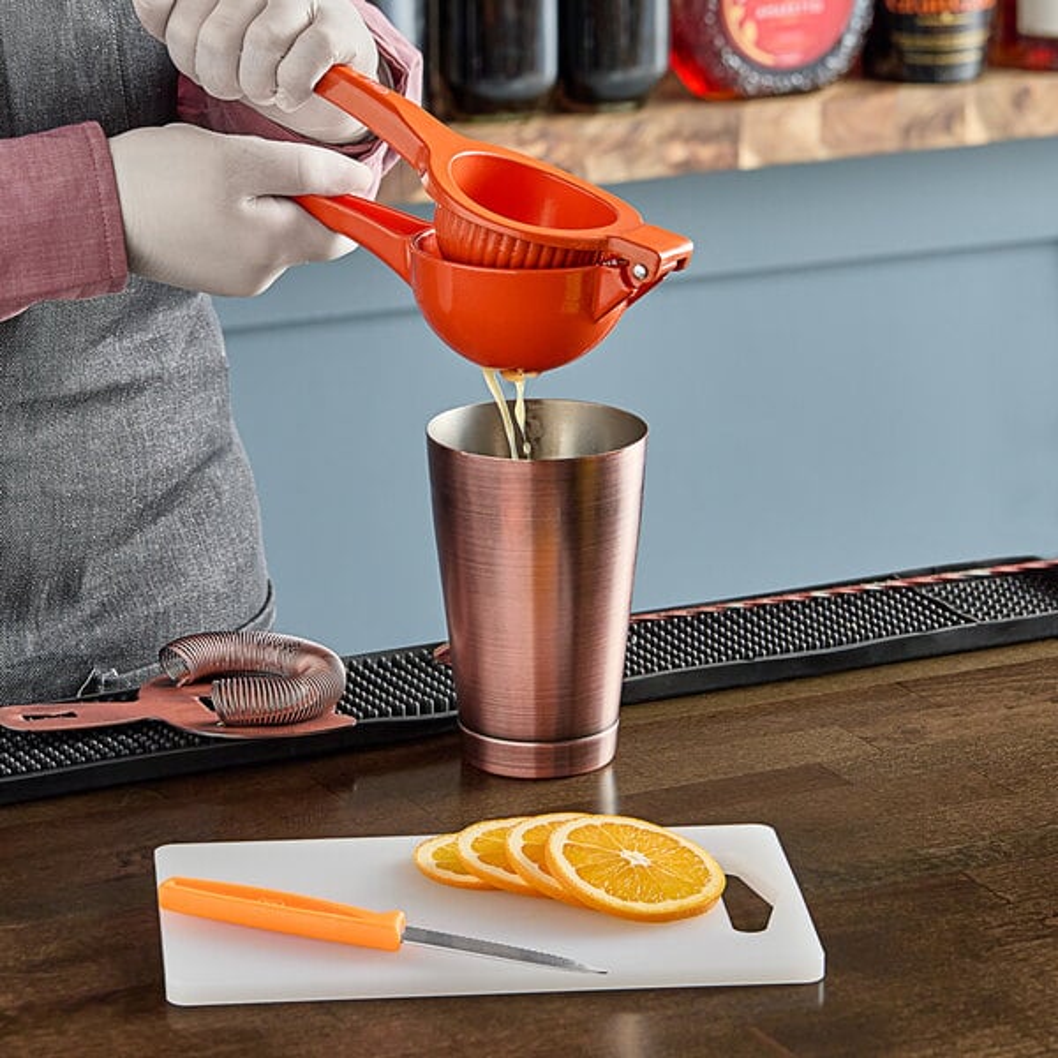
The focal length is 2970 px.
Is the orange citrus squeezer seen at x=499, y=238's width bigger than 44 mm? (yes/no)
Yes.
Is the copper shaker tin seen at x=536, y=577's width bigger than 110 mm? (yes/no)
No.
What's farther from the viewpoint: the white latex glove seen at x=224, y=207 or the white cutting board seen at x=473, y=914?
The white latex glove.
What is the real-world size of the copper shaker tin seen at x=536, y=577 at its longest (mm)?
Roughly 160 mm.
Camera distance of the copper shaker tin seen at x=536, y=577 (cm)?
Roughly 126.1 cm.
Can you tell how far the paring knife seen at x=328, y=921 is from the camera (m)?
Roughly 1.136 m.
